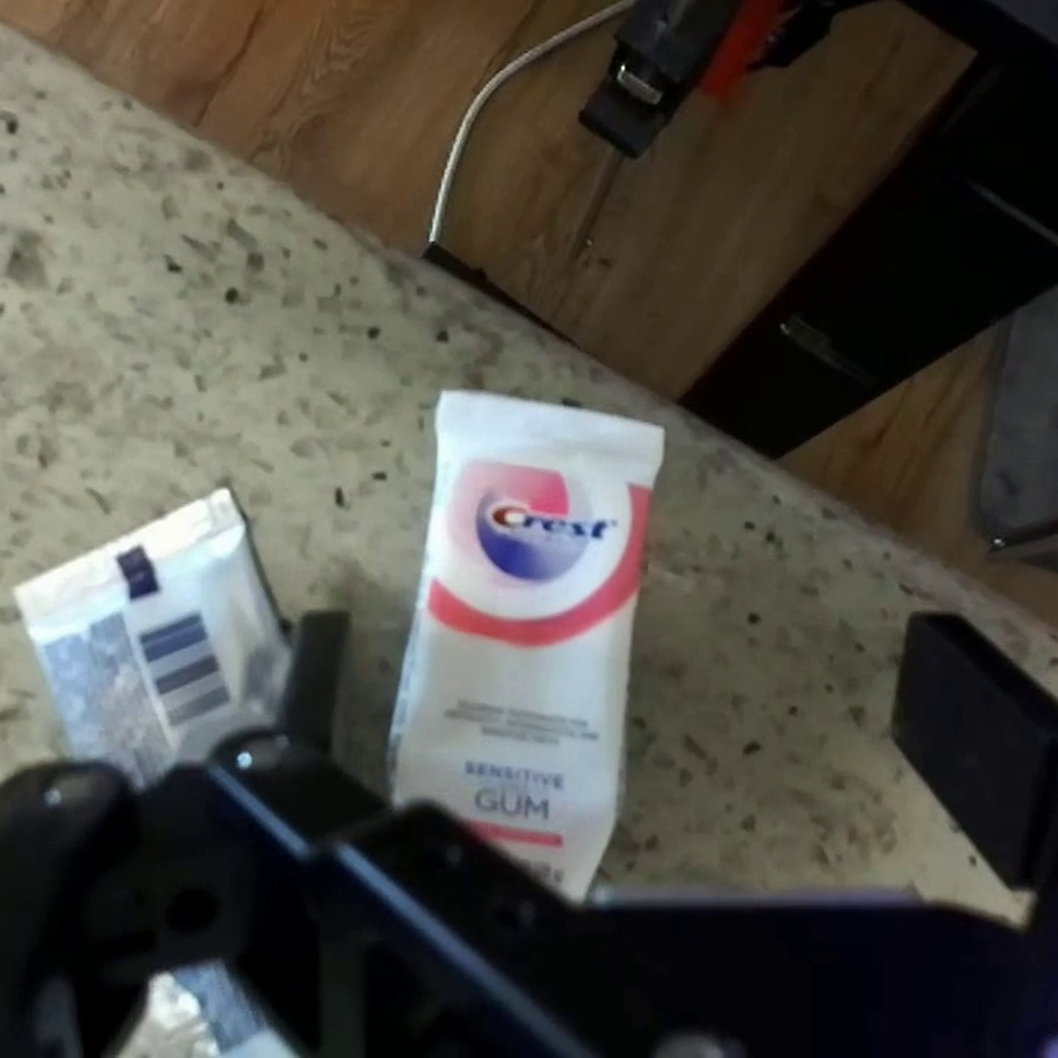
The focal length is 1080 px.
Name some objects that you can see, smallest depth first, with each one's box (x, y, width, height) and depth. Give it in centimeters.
1. white toothpaste tube: [389, 391, 275, 507], 16.5 cm
2. white blue packet: [15, 489, 274, 560], 16.7 cm

